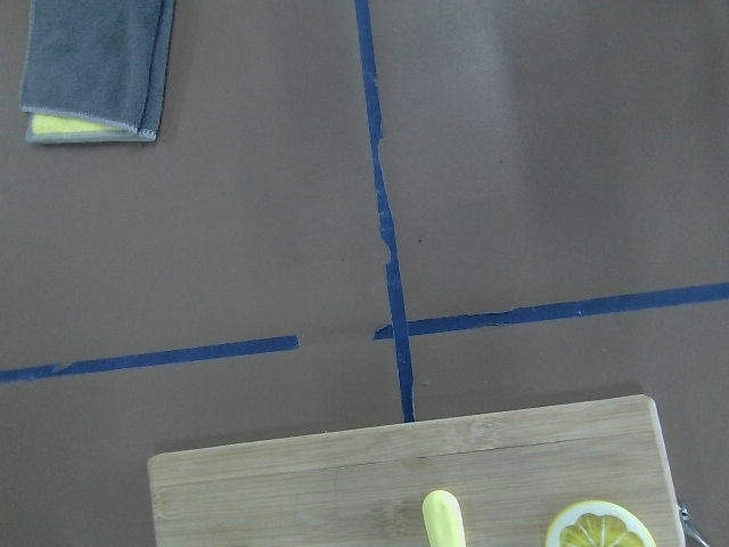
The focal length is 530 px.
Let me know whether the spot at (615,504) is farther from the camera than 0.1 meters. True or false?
True.

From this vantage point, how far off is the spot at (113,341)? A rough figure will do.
I'd say 0.40 meters.

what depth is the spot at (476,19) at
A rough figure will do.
Depth: 0.36 meters.

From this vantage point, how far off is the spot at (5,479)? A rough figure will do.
Looks like 0.41 meters.

